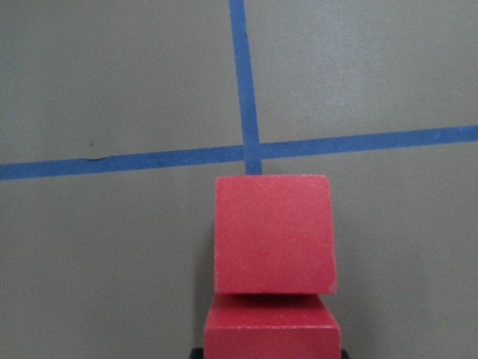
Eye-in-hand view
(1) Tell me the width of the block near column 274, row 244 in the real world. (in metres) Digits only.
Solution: 0.049
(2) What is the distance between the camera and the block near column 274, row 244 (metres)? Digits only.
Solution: 0.144
